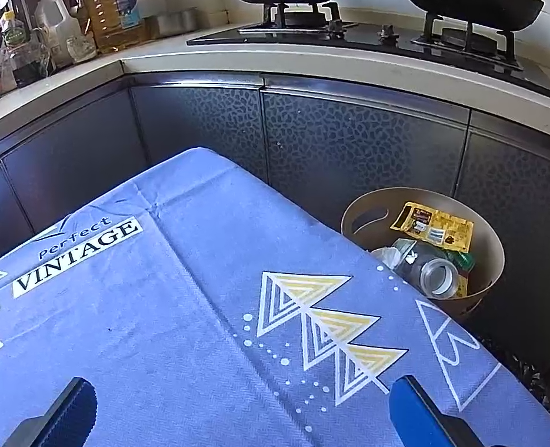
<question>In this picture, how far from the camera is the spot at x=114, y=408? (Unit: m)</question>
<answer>It's about 0.227 m away.</answer>
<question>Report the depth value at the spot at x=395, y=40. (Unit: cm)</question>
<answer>Estimated at 59.0 cm.</answer>
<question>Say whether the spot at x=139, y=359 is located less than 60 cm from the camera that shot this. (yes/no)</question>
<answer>Yes</answer>
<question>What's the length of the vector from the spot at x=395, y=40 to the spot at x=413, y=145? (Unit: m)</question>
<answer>Close to 0.214 m.</answer>
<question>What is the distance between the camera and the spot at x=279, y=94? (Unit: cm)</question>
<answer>Roughly 64.6 cm.</answer>
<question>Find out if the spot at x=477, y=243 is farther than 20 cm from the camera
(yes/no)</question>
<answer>Yes</answer>
